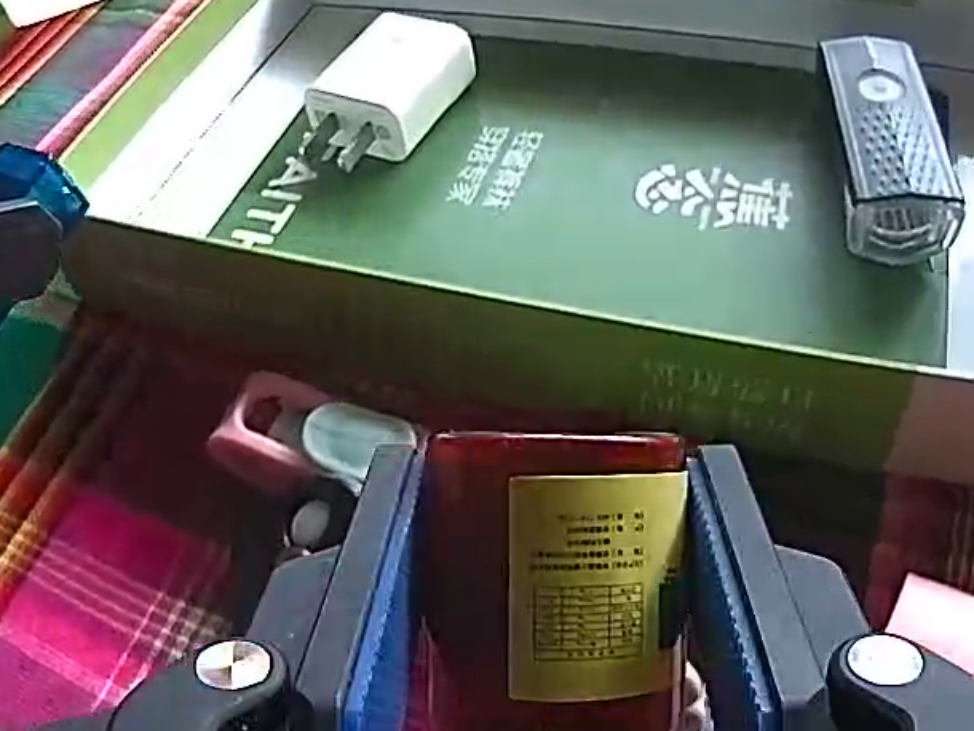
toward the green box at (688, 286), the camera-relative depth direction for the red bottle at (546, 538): farther
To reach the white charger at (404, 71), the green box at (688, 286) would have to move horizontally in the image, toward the left.
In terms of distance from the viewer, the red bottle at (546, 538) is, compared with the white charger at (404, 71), closer.
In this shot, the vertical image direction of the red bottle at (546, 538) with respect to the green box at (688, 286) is down.
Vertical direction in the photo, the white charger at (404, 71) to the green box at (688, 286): down.
